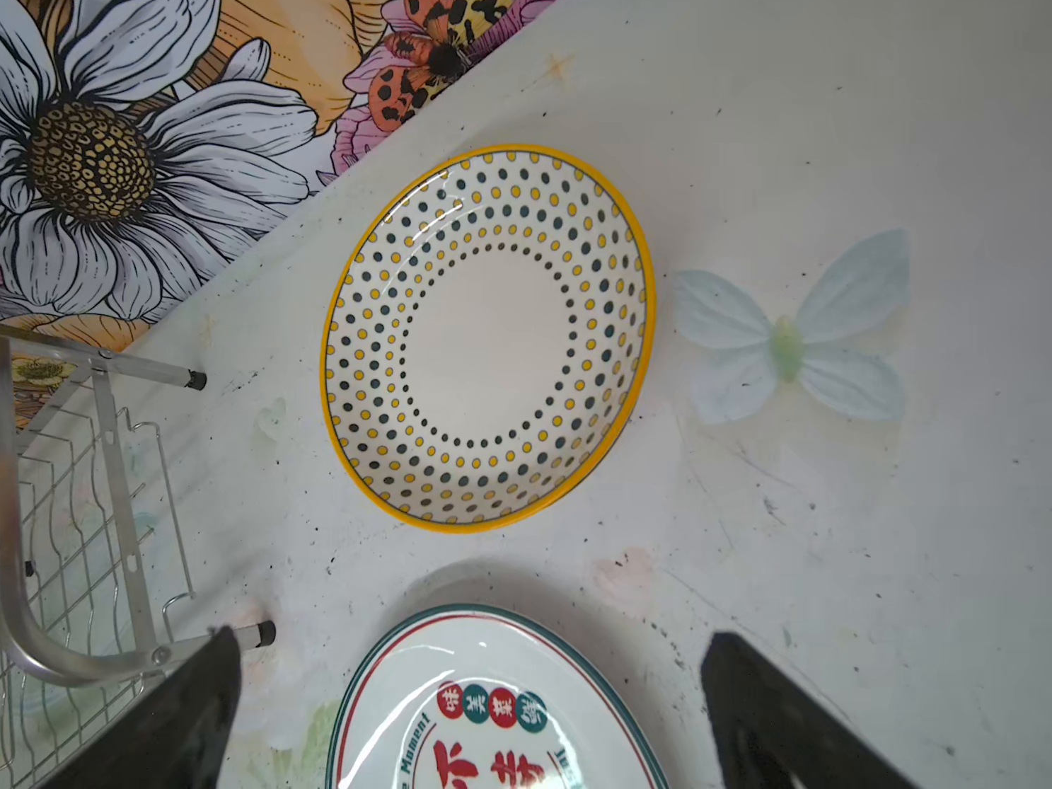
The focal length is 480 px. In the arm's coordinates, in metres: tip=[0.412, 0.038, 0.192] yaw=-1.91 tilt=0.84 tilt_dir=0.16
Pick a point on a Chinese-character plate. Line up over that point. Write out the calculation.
Chinese-character plate: at (474, 705)
Where the gripper would land: (630, 571)
Error right in the image ≈ -0.090 m
Error up in the image ≈ -0.070 m
Image right, in the arm's axes = (cos(yaw), sin(yaw)) = (cos(-1.91), sin(-1.91)) = (-0.333, -0.943)
Image up, in the arm's axes = (-sin(yaw), cos(yaw)) = (0.943, -0.333)
Move = error right * image right + error up * image up = -0.090 * (-0.333, -0.943) + (-0.070) * (0.943, -0.333) = (-0.036, 0.108) m
New position = tip + move = (0.412, 0.038) + (-0.036, 0.108) = (0.376, 0.146) m
Length of the move = sqrt((-0.036)^2 + 0.108^2) = 0.114 m
Lined up already (within 0.02 m)? 0.114 >= 0.02, so no
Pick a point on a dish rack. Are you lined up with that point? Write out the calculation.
Dish rack: at (54, 645)
Where the gripper would land: (630, 571)
Error right in the image ≈ -0.272 m
Error up in the image ≈ -0.034 m
Image right, in the arm's axes = (cos(yaw), sin(yaw)) = (cos(-1.91), sin(-1.91)) = (-0.333, -0.943)
Image up, in the arm's axes = (-sin(yaw), cos(yaw)) = (0.943, -0.333)
Move = error right * image right + error up * image up = -0.272 * (-0.333, -0.943) + (-0.034) * (0.943, -0.333) = (0.059, 0.268) m
New position = tip + move = (0.412, 0.038) + (0.059, 0.268) = (0.471, 0.306) m
Length of the move = sqrt(0.059^2 + 0.268^2) = 0.274 m
Lined up (within 0.02 m)? 0.274 >= 0.02, so no
